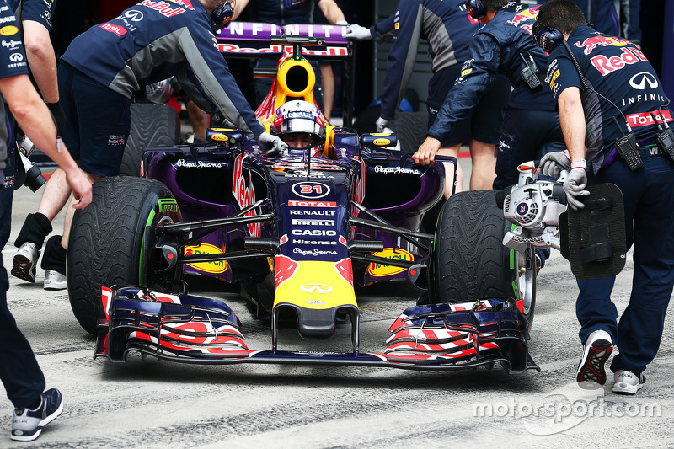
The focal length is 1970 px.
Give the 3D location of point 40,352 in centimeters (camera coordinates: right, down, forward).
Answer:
(-150, 64, 991)

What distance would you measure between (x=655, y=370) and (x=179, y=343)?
2.51 meters

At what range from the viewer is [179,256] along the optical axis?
10.5 meters

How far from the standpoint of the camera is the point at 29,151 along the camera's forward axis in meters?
14.1

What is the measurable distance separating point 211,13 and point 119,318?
14.0ft

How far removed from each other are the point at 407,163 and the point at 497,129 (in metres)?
2.69

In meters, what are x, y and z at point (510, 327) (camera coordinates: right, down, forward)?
(0.79, 0.47, 8.98)

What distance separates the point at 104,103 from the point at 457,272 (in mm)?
3154

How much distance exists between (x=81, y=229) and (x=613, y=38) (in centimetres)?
287

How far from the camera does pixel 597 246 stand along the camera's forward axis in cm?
880

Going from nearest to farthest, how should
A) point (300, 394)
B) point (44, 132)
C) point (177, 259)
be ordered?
point (44, 132)
point (300, 394)
point (177, 259)

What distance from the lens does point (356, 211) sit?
1178 cm

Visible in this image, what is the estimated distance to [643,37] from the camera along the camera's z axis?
31.2 m

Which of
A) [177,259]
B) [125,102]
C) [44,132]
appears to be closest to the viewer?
[44,132]

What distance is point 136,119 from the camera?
16.6 m

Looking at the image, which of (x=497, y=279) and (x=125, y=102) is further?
(x=125, y=102)

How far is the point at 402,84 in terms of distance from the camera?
15.6m

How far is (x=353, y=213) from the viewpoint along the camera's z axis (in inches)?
451

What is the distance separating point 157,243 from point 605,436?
342 cm

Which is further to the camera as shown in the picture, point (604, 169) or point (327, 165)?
point (327, 165)

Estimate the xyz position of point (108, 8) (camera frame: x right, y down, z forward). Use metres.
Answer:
(-3.36, -3.17, 28.95)

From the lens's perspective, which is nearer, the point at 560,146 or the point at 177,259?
the point at 177,259

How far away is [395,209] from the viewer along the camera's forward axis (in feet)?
41.0
